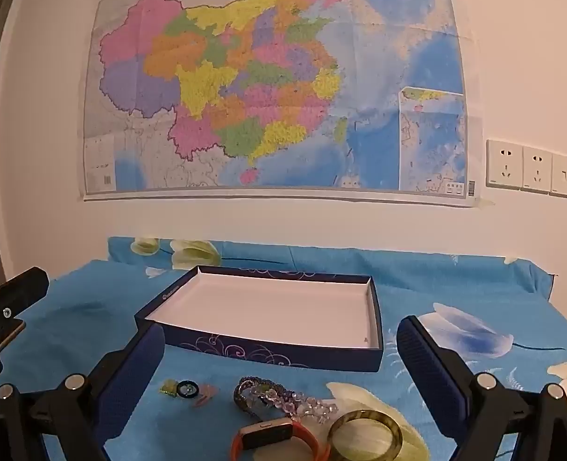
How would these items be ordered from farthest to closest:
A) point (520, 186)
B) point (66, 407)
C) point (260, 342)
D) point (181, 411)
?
1. point (520, 186)
2. point (260, 342)
3. point (181, 411)
4. point (66, 407)

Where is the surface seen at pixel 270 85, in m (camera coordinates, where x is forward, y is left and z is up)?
(0.484, 0.024, 0.270)

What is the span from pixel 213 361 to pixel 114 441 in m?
0.146

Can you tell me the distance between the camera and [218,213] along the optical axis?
22.51 inches

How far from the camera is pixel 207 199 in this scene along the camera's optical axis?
1.870 ft

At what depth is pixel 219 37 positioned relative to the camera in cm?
48.0

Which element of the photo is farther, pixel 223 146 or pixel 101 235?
pixel 101 235

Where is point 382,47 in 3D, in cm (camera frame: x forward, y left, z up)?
(42.2, -18.1, 33.4)

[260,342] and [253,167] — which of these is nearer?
[260,342]

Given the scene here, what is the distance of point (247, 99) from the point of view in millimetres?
501

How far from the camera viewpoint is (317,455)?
0.161m

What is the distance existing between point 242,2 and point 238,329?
0.610 meters

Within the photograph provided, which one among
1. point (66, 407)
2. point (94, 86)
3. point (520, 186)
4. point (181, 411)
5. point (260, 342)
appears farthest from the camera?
point (94, 86)

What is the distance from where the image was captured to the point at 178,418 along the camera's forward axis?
204mm

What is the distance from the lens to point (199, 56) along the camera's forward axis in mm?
499

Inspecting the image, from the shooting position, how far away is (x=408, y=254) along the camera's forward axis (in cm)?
49.3

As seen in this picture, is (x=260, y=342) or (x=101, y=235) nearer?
(x=260, y=342)

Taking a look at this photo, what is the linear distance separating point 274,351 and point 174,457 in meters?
0.151

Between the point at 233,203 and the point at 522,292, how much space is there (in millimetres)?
616

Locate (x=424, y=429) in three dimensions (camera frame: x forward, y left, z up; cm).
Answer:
(17.9, -12.2, -16.8)

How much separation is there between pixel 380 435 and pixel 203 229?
50.6cm

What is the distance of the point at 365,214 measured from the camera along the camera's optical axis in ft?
1.661

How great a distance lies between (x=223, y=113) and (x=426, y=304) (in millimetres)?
495
